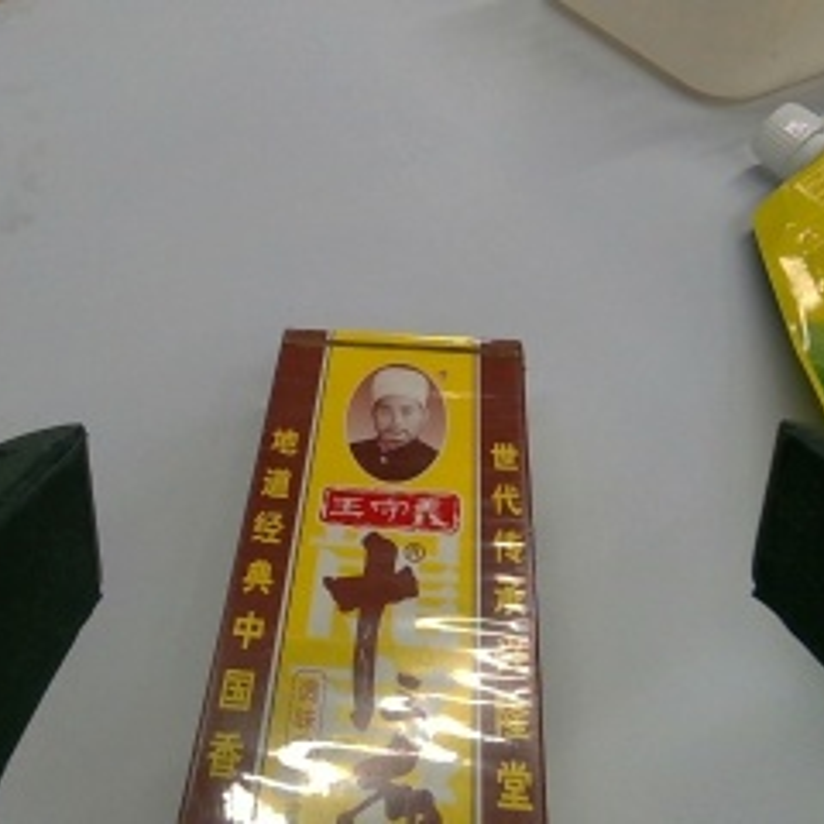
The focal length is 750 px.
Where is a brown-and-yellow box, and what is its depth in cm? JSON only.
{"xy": [372, 712], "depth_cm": 12.7}
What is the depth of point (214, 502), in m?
0.182
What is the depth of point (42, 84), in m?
0.310
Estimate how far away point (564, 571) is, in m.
0.168
